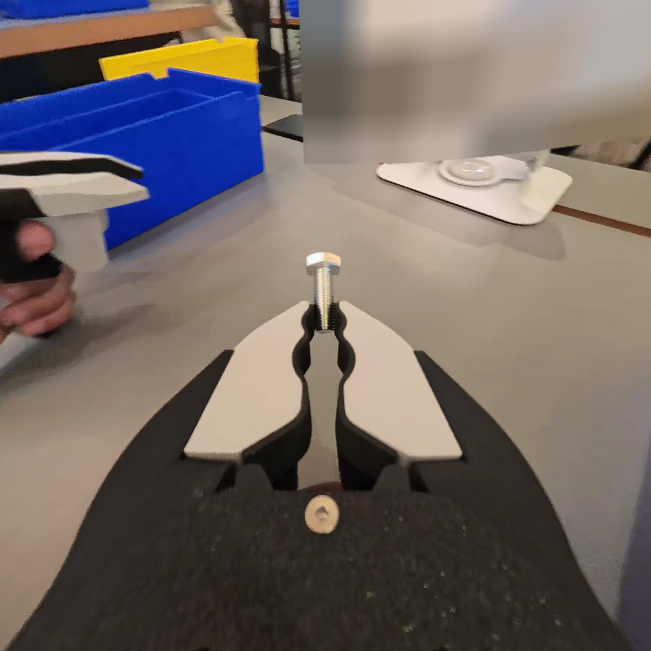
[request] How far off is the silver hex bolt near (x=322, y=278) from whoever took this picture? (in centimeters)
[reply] 13.0 cm.
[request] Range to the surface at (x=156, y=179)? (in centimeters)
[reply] Maybe 30.9 cm.
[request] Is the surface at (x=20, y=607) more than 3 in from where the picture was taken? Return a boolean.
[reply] True
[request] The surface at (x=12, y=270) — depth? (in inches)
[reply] It's 6.6 in away.
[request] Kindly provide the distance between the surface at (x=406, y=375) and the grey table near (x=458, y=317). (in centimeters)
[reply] I get 17.8 cm.
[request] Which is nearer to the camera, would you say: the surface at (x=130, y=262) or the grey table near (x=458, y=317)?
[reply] The grey table near (x=458, y=317), I think.
